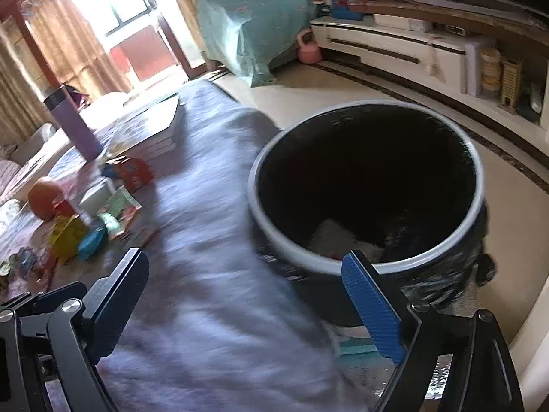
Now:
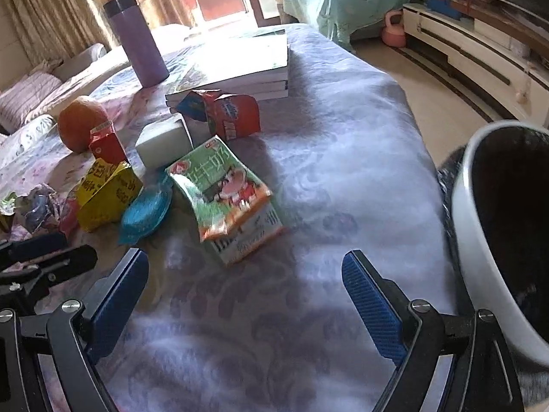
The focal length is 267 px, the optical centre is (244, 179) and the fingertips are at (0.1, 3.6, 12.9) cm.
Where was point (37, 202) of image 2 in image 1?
[25, 256]
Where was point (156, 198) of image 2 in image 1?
[96, 231]
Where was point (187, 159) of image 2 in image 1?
[107, 204]
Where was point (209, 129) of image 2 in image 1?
[124, 183]
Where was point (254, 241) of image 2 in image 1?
[141, 238]
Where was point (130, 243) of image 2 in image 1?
[84, 259]
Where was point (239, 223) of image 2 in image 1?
[127, 228]
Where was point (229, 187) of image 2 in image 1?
[125, 212]
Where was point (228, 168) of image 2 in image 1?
[125, 202]
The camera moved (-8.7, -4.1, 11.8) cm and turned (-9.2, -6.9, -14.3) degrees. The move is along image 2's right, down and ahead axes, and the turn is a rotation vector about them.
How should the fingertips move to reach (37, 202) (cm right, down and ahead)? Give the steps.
Match in image 1: (25, 256)
Lens distortion: too large to triangulate
Estimated depth ≈ 22.9 cm
Right of the camera ≈ -23.0 cm
Down from the camera ≈ 2.5 cm
From the fingertips = (right, down, depth) - fingertips = (-23.0, 2.5, 22.9) - (0.1, 3.6, 12.9) = (-23.1, -1.1, 10.0) cm
Would the fingertips close on that exact spot? no
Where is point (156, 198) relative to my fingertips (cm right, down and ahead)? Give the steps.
Match in image 1: (96, 231)
Lens distortion: large, but it mostly cancels out here
With the camera's turn undone = (96, 231) rotated by (9.2, 6.9, 14.3) degrees = (134, 155)
Disparity in y = 155 - 198 = -43 px
Pixels from centre = 155 - 179 = -24 px
Depth = (focal length * move down - pixels from centre * move ahead) / disparity = (267 * (-4.1) - (-24) * 11.8) / (-43) = (-1094.7 - (-283.2)) / (-43) = -811.5 / (-43) = 18.9 cm
Right of the camera ≈ -6.4 cm
Down from the camera ≈ 1.4 cm
From the fingertips = (right, down, depth) - fingertips = (-6.4, 1.4, 18.9) - (0.1, 3.6, 12.9) = (-6.5, -2.2, 6.0) cm
Would the fingertips close on that exact spot? no
